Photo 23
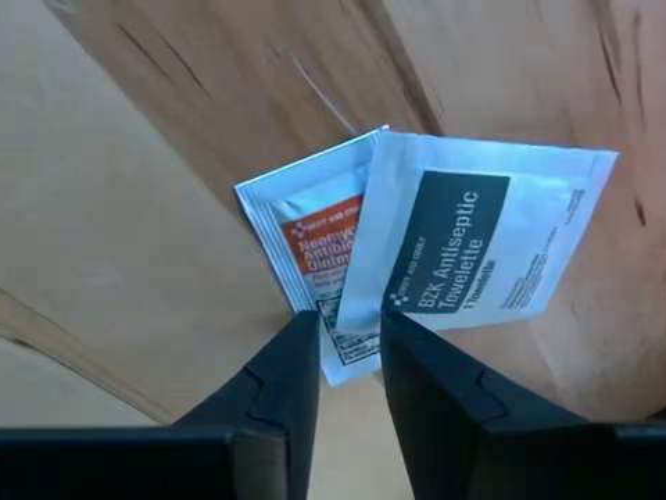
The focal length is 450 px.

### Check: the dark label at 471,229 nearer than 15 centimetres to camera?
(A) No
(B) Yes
(B) Yes

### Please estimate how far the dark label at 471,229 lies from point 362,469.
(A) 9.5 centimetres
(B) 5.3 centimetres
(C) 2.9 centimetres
(A) 9.5 centimetres

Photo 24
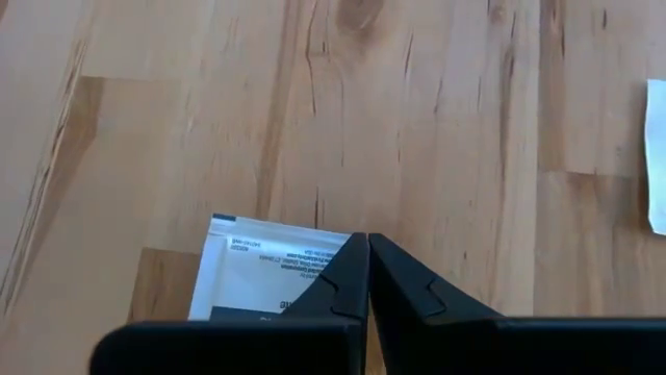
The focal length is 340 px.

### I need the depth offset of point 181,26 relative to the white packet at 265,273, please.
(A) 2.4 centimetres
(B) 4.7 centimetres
(A) 2.4 centimetres

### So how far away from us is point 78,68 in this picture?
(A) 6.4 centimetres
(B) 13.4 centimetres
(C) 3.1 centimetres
(B) 13.4 centimetres

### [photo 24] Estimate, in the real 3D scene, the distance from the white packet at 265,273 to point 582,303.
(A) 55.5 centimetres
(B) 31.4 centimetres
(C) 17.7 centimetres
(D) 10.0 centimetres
(D) 10.0 centimetres

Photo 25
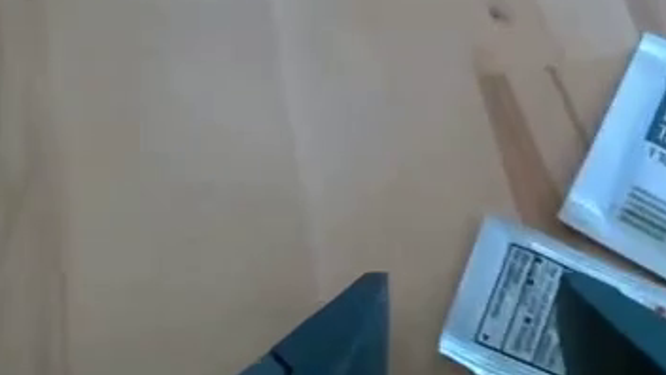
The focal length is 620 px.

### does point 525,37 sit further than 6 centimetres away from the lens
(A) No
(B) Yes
(B) Yes

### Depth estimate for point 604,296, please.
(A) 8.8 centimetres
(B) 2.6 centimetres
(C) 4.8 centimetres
(A) 8.8 centimetres

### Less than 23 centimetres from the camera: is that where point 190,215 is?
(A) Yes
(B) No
(A) Yes

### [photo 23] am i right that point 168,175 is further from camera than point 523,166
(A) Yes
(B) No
(B) No

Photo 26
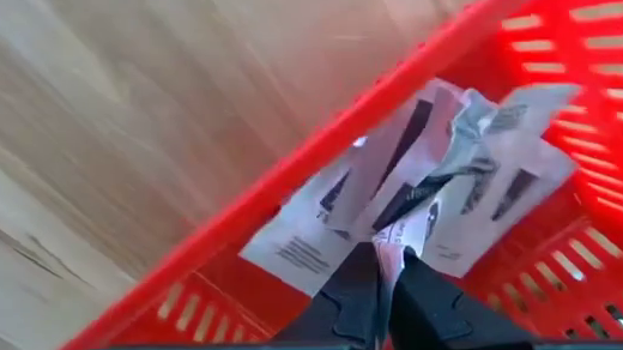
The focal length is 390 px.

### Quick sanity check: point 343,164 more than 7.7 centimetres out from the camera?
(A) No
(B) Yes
(B) Yes

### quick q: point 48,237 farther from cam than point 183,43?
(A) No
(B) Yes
(B) Yes

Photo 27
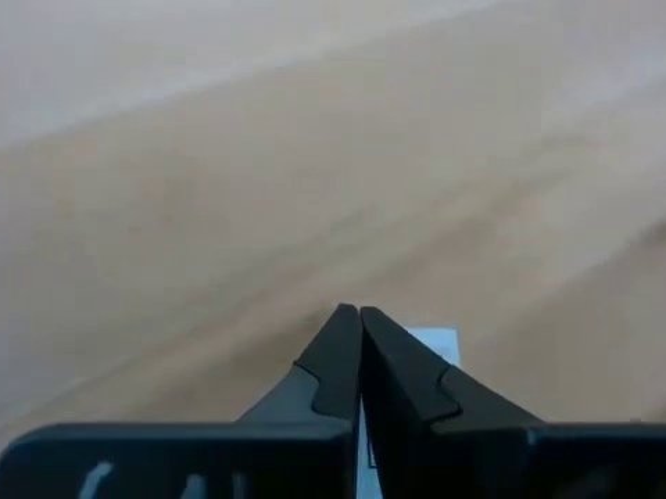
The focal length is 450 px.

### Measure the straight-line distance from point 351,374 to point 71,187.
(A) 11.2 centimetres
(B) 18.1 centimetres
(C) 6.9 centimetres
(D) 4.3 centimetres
(C) 6.9 centimetres

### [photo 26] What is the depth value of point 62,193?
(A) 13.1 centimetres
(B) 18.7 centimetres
(A) 13.1 centimetres

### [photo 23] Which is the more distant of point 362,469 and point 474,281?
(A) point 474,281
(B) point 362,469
(B) point 362,469

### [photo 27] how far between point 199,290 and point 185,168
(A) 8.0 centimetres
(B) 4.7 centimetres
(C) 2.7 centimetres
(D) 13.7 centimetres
(C) 2.7 centimetres

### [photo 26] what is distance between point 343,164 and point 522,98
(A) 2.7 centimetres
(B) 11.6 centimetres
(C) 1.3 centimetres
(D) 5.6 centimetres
(D) 5.6 centimetres

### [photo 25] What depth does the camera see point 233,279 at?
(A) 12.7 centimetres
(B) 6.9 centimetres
(A) 12.7 centimetres

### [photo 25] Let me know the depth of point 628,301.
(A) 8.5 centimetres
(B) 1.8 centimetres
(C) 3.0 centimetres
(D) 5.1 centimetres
(A) 8.5 centimetres

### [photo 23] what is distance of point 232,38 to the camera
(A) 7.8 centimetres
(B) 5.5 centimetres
(A) 7.8 centimetres

